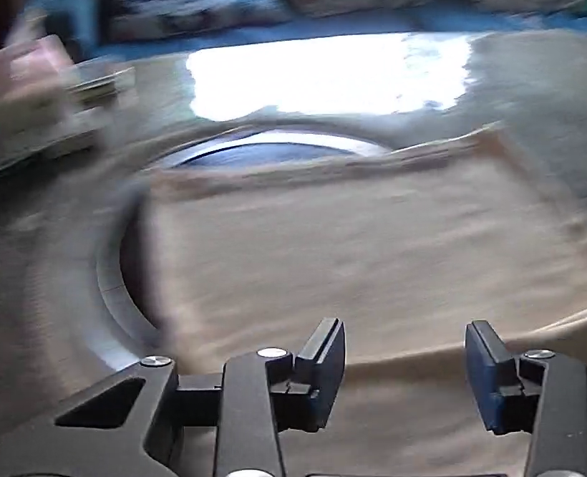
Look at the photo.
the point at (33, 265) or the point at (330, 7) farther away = point at (330, 7)
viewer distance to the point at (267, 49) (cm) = 60.9
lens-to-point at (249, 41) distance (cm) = 156.6
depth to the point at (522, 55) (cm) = 62.5
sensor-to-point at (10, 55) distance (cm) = 42.7
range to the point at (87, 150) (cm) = 43.1
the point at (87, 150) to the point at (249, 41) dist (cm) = 125.1
